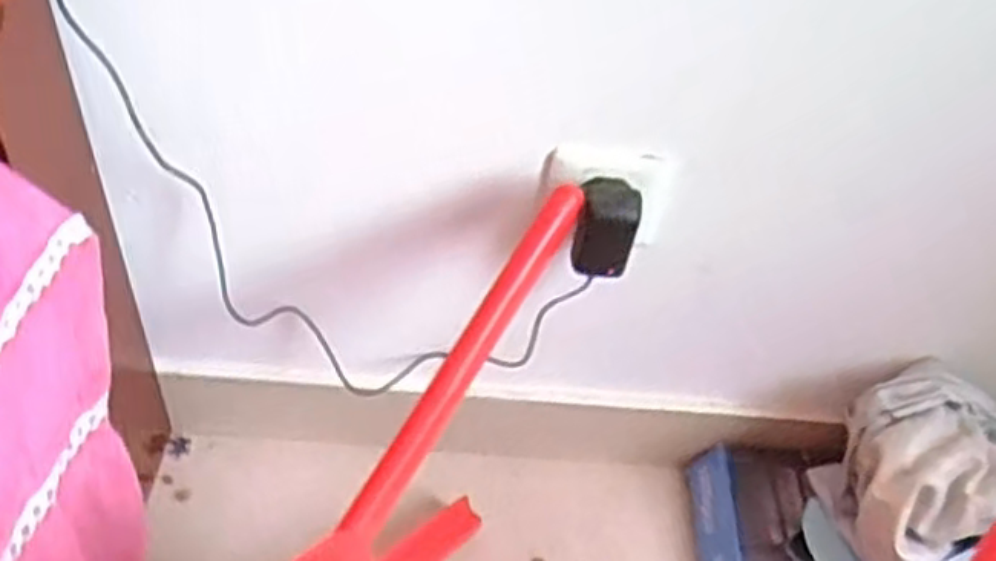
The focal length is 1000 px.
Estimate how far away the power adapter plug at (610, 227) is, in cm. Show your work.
Edges: (614, 178), (599, 277)
Actual size ≈ 7.1 cm
Size in the image = √((614 − 599)² + (277 − 178)²) = 100 px
Distance = focal length × actual size ÷ size in the image = 1000 × 7.1 ÷ 100 = 71.0 cm
